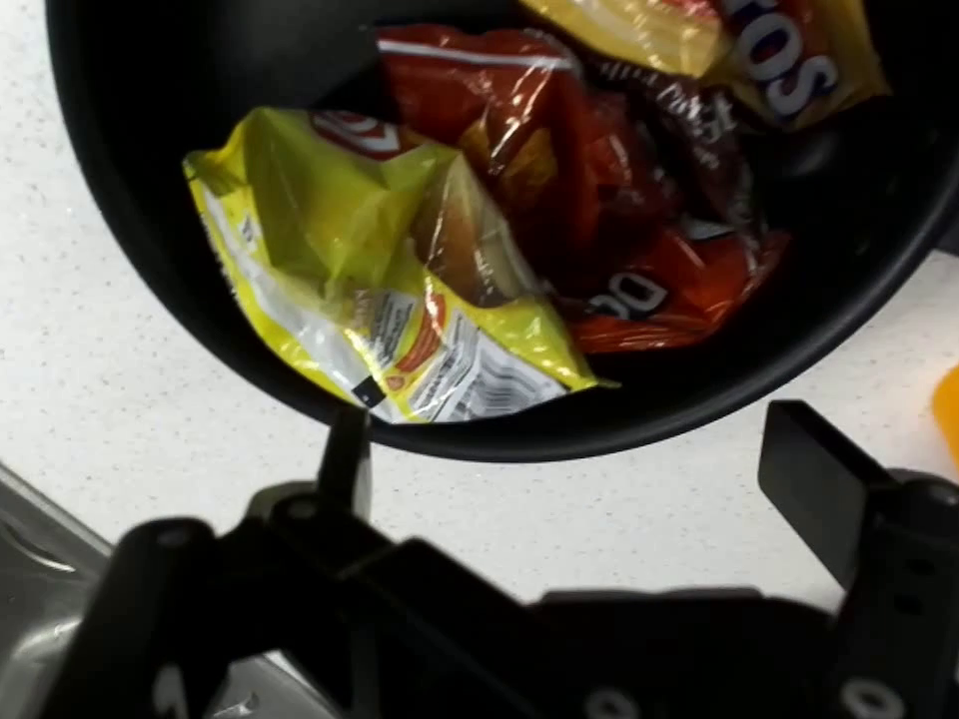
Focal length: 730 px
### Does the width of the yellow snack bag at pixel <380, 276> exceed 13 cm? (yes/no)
No.

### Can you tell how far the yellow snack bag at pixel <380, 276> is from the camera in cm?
About 21.9 cm.

